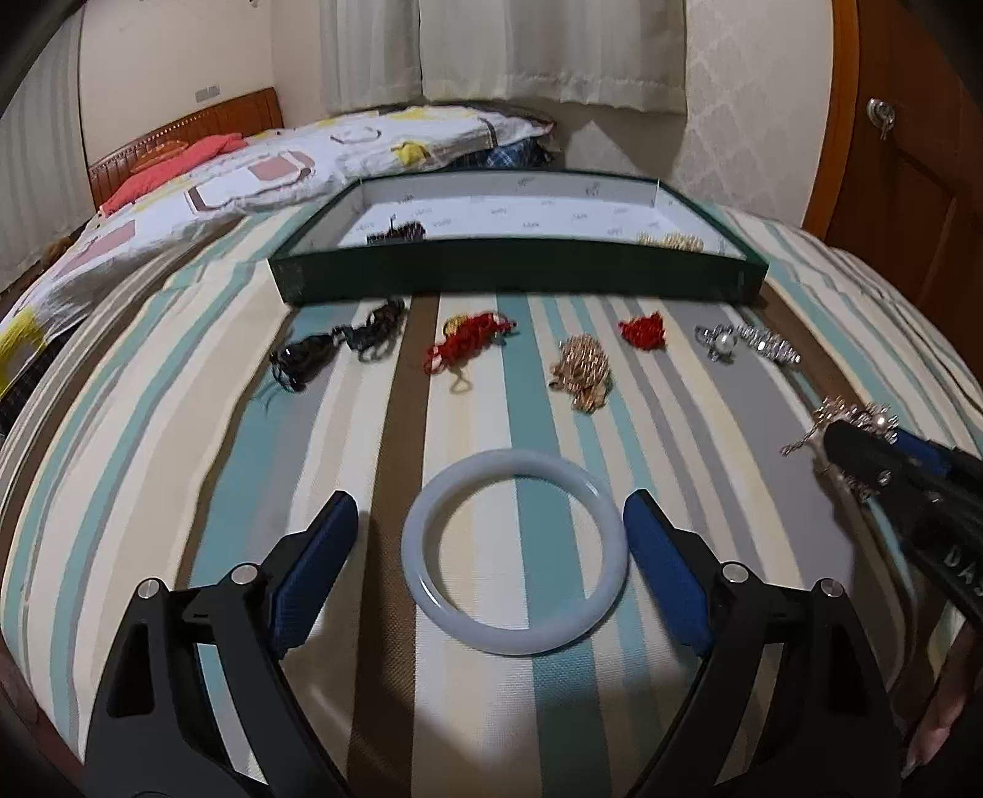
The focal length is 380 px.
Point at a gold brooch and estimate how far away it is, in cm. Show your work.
Pixel: (580, 372)
Edges: (556, 363), (611, 382)
Size in pixels = sqrt((611 - 556)**2 + (382 - 363)**2) = 58 px
Actual size ~ 2.6 cm
Distance from the camera = focal length * actual size / size in pixels = 380 * 2.6 / 58 = 17.0 cm
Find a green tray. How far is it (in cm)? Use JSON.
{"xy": [516, 271], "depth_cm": 20.8}
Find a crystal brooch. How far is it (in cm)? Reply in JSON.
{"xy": [767, 344], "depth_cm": 18.0}
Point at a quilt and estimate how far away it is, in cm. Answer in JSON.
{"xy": [276, 173], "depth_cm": 54.7}
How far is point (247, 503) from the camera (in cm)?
11.9
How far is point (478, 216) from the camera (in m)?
0.316
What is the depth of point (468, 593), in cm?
10.2
